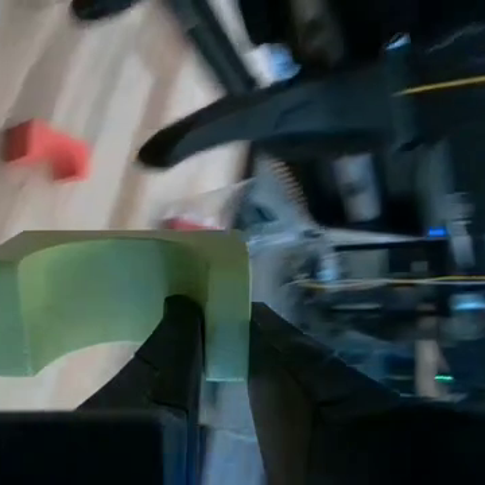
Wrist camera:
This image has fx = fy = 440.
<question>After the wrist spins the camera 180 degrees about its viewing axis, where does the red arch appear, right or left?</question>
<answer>Right.</answer>
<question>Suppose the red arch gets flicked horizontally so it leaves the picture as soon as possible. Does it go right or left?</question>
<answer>Left.</answer>
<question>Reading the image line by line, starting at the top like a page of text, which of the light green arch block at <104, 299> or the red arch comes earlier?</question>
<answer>The red arch.</answer>
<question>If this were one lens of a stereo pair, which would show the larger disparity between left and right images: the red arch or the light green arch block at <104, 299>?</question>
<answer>The light green arch block.</answer>
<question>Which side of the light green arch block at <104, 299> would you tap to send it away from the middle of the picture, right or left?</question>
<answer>Right.</answer>
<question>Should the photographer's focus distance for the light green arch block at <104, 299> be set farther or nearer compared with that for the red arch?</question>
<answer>Nearer.</answer>
